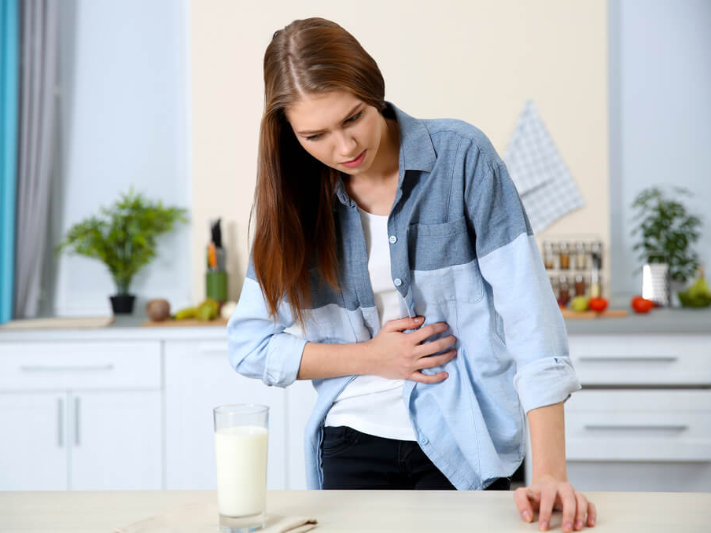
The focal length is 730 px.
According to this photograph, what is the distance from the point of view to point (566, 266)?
112 inches

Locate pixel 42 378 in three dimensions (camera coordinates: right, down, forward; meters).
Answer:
(-1.06, 0.38, 2.48)

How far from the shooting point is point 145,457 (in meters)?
2.50

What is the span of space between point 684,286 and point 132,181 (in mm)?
2316

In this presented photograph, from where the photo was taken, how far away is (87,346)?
98.1 inches

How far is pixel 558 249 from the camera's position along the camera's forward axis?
9.55ft

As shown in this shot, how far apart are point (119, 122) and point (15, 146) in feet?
1.43

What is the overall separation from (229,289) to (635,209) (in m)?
1.70

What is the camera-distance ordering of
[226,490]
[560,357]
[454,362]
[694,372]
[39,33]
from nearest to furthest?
[226,490]
[560,357]
[454,362]
[694,372]
[39,33]

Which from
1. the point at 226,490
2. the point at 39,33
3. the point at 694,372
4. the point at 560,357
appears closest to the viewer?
the point at 226,490

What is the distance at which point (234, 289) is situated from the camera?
3010 mm

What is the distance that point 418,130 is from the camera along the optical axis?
1.17m

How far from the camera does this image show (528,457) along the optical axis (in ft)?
7.83

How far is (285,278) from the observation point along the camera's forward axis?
118 centimetres

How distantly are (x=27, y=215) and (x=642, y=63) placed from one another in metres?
2.56

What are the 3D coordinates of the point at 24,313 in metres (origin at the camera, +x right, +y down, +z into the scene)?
(-1.30, 0.18, 2.88)

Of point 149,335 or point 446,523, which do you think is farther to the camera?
point 149,335

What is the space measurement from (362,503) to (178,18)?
263cm

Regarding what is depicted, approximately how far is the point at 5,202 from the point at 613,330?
227 cm

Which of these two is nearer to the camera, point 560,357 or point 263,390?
point 560,357

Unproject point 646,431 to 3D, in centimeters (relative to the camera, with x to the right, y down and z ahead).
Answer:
(95, 54, 239)

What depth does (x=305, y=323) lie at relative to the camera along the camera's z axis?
1.27m
